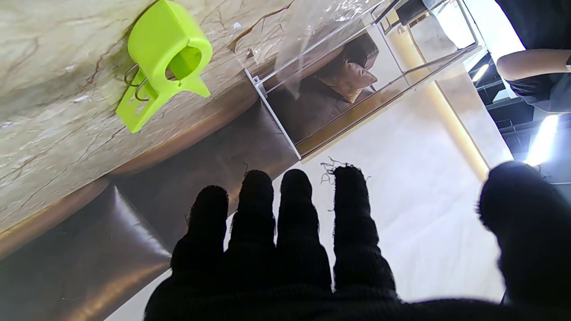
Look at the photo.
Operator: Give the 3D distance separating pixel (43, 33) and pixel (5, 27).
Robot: 1.6 cm.
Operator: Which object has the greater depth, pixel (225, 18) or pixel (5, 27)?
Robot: Pixel (225, 18).
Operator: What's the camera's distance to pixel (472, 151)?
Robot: 115.4 cm.
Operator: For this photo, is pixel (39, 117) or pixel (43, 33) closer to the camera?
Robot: Pixel (43, 33).
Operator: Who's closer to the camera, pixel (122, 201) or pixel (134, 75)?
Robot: Pixel (134, 75).
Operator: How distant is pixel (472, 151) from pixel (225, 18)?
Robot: 133.8 cm.
